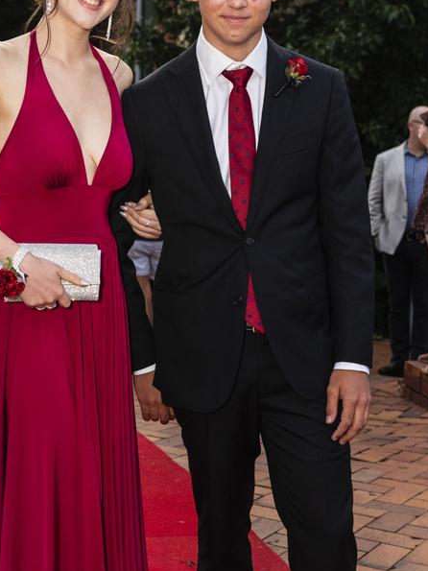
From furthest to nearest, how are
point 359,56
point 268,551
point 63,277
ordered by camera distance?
1. point 359,56
2. point 268,551
3. point 63,277

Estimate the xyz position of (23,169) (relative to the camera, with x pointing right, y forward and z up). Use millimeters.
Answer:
(-480, 2707, 292)

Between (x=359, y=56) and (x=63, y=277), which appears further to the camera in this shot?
(x=359, y=56)

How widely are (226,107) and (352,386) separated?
81 centimetres

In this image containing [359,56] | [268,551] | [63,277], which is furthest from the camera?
[359,56]

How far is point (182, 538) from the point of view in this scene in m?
4.65

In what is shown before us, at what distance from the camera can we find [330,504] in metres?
2.78

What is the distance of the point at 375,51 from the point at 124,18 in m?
9.64

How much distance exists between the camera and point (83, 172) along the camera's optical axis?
2.79 m

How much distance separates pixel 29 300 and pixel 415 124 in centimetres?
610

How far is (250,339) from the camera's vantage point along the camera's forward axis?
2.83 metres

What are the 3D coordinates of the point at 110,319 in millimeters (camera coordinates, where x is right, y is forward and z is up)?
(-273, 2841, -89)

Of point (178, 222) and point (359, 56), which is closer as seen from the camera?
point (178, 222)

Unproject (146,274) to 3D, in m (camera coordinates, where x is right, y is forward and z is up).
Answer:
(-0.52, 8.27, 0.08)

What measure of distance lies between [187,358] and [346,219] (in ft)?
1.83

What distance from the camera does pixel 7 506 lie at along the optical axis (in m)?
2.71

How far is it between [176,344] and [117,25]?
89 centimetres

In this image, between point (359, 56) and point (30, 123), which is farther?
point (359, 56)

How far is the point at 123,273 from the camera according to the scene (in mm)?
2905

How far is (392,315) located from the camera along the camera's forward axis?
890 centimetres

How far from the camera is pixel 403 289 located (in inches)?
345

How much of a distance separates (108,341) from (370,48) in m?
9.58

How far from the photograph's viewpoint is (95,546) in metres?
2.74
